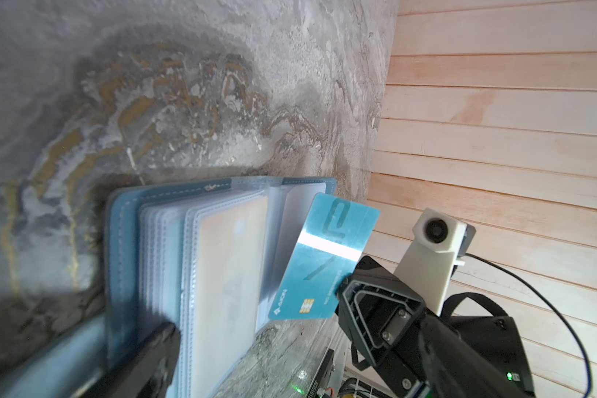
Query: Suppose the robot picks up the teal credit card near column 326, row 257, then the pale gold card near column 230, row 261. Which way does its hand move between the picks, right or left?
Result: left
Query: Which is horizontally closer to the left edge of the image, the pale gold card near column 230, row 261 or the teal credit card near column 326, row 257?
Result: the pale gold card
